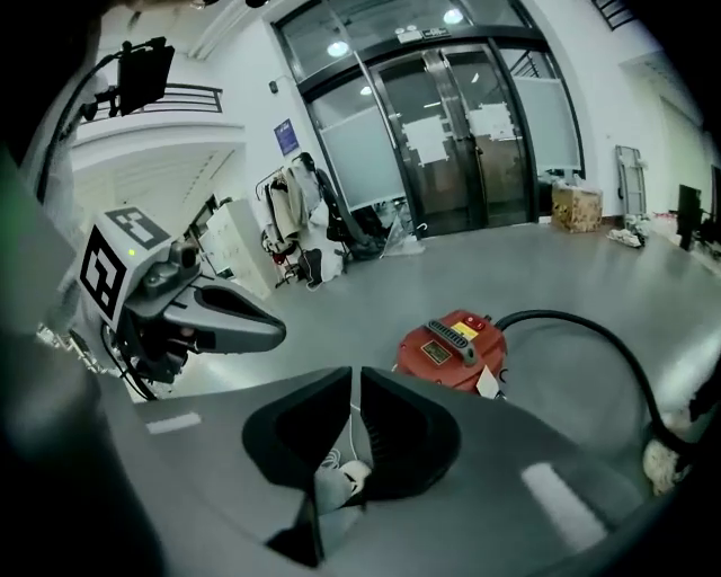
| viewer distance to point (259, 238) (feet) | 8.7 |
| the coat rack @ (299, 215) or the vacuum cleaner @ (453, 348) in front | vacuum cleaner |
| viewer distance to point (473, 185) (feet) | 5.6 |
